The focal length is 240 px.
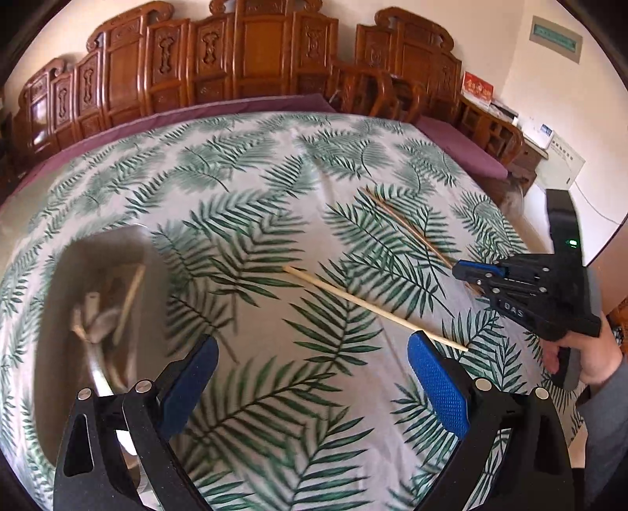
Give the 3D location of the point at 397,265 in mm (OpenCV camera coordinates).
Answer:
(89, -2, 243)

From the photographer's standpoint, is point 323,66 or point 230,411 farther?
point 323,66

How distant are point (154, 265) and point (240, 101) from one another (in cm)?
100.2

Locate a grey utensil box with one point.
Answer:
[79, 315]

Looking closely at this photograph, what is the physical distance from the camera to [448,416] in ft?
0.220

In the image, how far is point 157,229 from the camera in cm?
23.5

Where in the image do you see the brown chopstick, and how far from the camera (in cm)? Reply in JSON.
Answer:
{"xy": [408, 226], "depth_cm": 28.3}

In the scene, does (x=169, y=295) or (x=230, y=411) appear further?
(x=169, y=295)

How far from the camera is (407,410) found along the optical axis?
15.7 centimetres

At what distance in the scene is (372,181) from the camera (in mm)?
332

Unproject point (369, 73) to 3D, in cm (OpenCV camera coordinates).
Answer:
(17.9, -61.9, 57.3)

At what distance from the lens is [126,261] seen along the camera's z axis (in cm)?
19.1

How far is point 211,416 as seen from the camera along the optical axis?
0.140 metres

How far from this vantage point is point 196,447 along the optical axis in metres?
0.122

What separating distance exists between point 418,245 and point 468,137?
1.298 metres

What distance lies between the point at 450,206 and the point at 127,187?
510 millimetres

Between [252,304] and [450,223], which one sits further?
[450,223]

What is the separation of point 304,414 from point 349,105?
3.190 feet

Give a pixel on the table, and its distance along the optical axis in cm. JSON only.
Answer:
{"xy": [236, 157], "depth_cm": 33.3}

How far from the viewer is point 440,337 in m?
0.195
